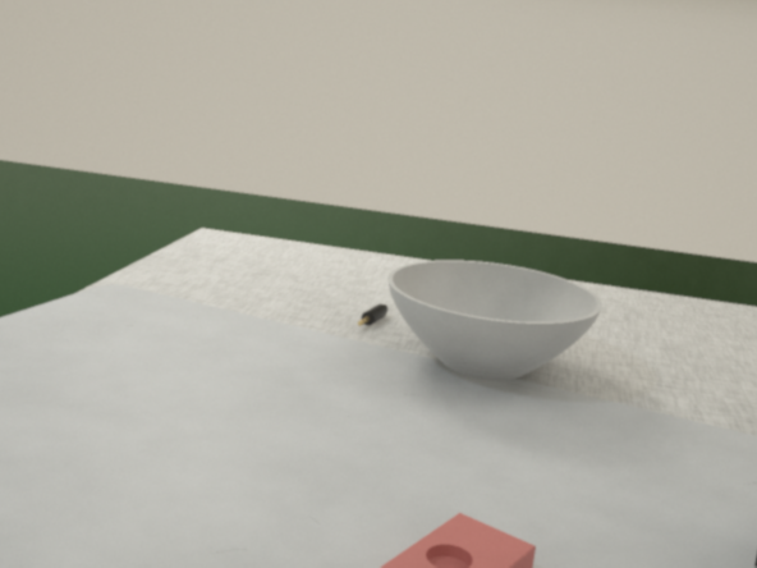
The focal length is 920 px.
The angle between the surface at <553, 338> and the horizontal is 62°.
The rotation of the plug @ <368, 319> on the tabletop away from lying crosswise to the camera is 67°.
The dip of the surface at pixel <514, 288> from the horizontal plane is 60°.
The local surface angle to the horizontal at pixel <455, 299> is 51°.
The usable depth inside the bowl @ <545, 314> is 4.6 cm.
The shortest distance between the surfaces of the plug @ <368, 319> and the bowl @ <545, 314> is 4.2 cm.
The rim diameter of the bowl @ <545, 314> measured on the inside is 12.9 cm.
